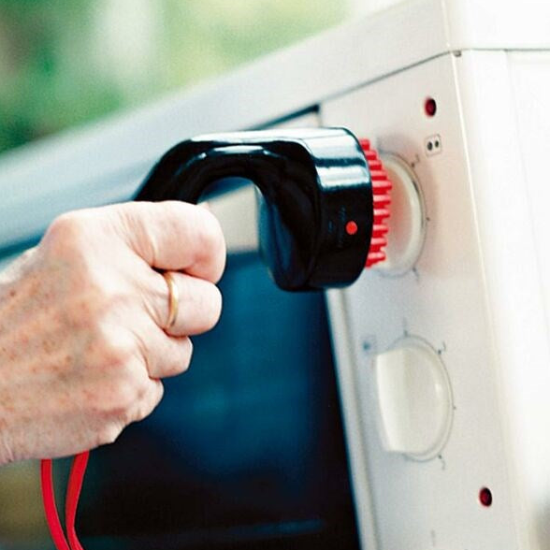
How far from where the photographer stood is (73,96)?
80.2 inches

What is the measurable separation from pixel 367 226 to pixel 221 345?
212 millimetres

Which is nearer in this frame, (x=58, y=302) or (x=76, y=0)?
(x=58, y=302)

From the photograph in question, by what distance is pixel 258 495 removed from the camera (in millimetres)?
749

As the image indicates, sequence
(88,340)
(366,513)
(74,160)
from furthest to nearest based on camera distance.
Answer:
(74,160) → (366,513) → (88,340)

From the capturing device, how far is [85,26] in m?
2.06

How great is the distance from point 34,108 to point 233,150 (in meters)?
1.52

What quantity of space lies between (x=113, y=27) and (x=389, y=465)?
152 centimetres

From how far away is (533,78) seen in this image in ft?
1.93

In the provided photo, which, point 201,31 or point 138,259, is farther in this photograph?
point 201,31

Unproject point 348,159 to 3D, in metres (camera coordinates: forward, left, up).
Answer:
(0.58, -0.03, 0.05)

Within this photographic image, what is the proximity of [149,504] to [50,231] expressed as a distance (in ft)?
1.06

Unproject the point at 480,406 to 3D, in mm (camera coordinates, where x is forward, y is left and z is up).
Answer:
(574, -91, -58)

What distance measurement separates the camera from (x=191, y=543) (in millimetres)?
792

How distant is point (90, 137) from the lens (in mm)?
863

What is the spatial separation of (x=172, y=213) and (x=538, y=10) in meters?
0.19

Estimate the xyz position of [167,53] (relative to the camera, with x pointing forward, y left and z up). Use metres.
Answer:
(2.02, 0.17, 0.34)

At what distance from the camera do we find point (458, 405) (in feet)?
1.92

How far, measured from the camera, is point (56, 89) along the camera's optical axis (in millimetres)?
2045

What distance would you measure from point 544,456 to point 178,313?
0.56 feet

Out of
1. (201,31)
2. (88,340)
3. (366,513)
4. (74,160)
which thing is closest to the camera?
(88,340)

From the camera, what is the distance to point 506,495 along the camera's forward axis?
0.56 m

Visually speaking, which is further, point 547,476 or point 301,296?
point 301,296
